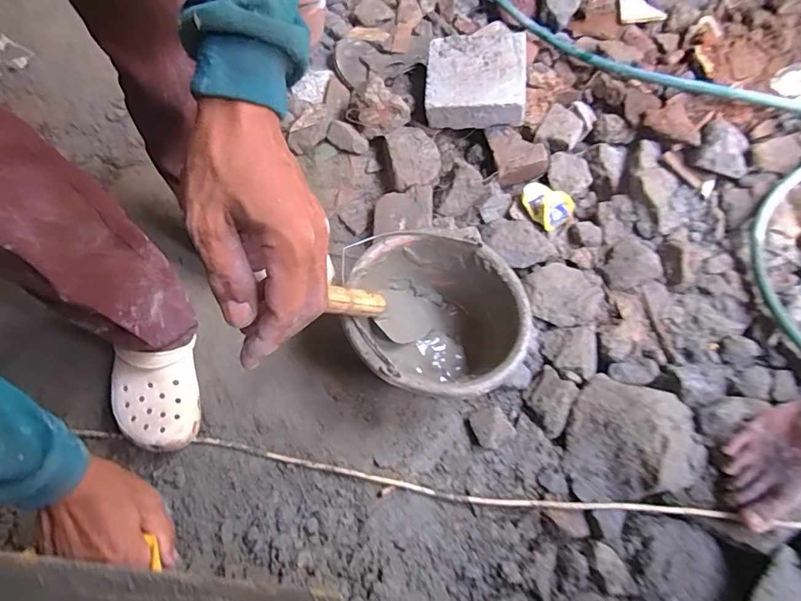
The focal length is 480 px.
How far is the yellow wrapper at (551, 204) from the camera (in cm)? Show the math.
Endpoints: (525, 185), (568, 221)
Actual size ≈ 10.5 cm
Size in pixels = sqrt((568 - 525)^2 + (221 - 185)^2) = 56 px
Distance from the camera = focal length * actual size / size in pixels = 480 * 10.5 / 56 = 90.0 cm
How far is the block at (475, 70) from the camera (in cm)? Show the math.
Endpoints: (485, 26), (485, 128)
Actual size ≈ 19.8 cm
Size in pixels = 128 - 26 = 102 px
Distance from the camera = focal length * actual size / size in pixels = 480 * 19.8 / 102 = 93.2 cm
